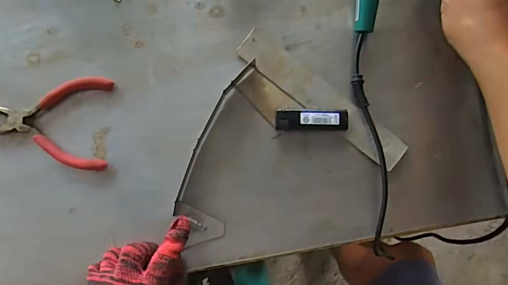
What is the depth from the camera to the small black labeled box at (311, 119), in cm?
41.3
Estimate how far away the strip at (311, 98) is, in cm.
41.8
